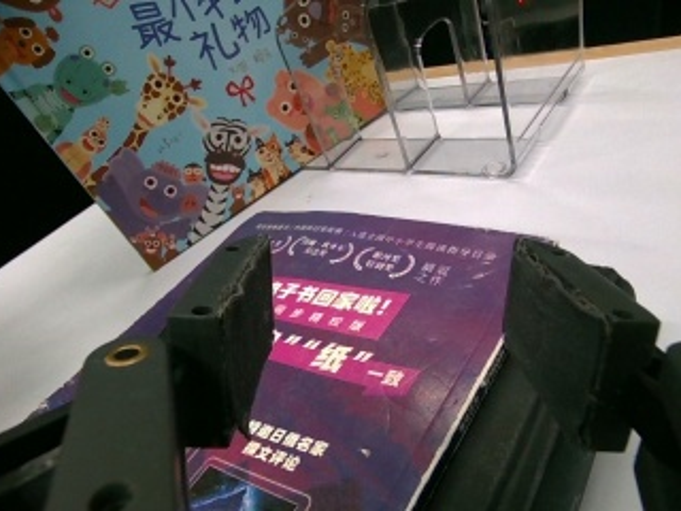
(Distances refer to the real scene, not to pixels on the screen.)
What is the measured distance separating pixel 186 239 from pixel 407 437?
0.931 feet

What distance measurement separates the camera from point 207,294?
8.0 centimetres

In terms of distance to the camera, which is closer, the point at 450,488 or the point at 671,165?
the point at 450,488

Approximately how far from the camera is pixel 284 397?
0.16 meters

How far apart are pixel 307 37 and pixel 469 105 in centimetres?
14.4

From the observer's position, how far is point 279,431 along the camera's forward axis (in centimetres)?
14.9

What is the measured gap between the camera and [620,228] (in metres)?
0.22

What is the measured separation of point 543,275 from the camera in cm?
8.5

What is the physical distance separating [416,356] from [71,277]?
0.37 metres

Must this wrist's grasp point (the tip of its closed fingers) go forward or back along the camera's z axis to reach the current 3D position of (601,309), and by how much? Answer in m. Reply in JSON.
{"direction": "back", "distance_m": 0.042}

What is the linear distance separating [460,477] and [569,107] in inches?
11.63

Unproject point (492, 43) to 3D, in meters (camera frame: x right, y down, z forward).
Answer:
(0.079, -0.110, 0.238)

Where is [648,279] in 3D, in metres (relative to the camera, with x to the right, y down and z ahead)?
(0.133, 0.011, 0.195)

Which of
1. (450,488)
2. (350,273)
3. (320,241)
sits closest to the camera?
(450,488)

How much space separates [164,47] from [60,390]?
0.24 metres

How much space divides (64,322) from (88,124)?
15.1cm

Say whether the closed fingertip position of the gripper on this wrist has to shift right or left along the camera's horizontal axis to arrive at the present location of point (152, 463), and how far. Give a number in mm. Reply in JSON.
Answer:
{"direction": "left", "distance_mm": 32}

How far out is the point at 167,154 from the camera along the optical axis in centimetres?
34.5

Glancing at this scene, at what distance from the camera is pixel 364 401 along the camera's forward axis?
14.6 cm

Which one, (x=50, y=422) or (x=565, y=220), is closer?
(x=50, y=422)

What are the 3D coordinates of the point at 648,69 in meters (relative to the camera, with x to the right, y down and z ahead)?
(0.224, -0.136, 0.329)

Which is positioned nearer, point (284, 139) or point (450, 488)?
point (450, 488)

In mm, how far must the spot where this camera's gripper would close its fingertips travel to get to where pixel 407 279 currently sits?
70

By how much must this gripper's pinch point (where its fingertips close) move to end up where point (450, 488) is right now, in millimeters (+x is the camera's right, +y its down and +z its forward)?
(18, 56, 11)

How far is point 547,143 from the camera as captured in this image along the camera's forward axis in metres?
0.30

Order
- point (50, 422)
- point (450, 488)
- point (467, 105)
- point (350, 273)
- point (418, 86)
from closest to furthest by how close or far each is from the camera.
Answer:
point (50, 422)
point (450, 488)
point (350, 273)
point (418, 86)
point (467, 105)

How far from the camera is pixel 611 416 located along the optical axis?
73 mm
